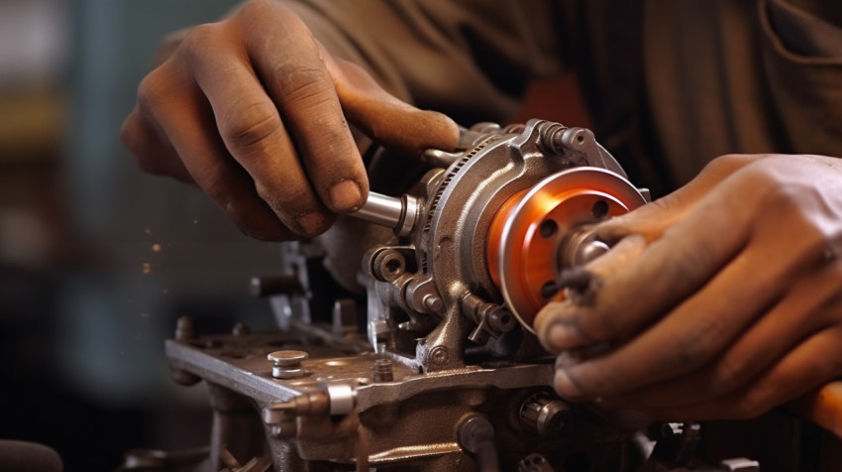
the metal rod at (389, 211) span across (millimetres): 11
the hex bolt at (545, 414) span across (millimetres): 14
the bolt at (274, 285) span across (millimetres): 8
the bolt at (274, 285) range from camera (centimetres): 63.9
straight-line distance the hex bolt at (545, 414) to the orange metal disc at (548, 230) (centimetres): 6.3
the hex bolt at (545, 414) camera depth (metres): 0.491
